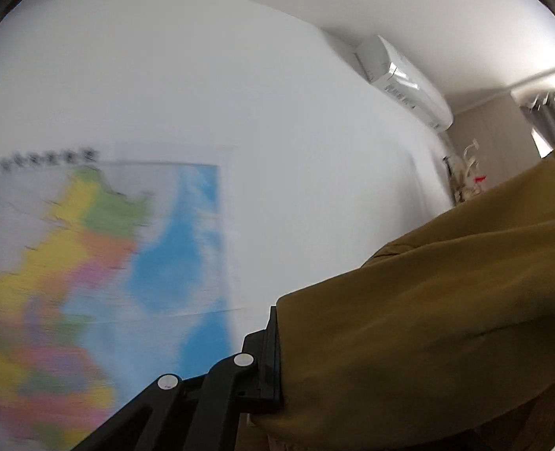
What is the distance between the camera and the coloured wall map at (82, 276)? Tell me briefly.
Answer: Roughly 27.5 centimetres from the viewpoint.
How much distance separates the camera from the spot at (175, 148)? Tell me briefly.
Answer: 39.8 centimetres.
Quick check: how far is the coloured wall map at (82, 276) from the spot at (192, 157)? Tell me briefly.
Answer: Close to 28.0 centimetres.
Depth ordering question: the spot at (125, 160) in front of the spot at (192, 157) relative to the camera?
Answer: yes
Which is closer to where the photo was taken from, the spot at (250, 204) or the spot at (320, 336)? Tell me briefly.
Answer: The spot at (320, 336) is closer to the camera.
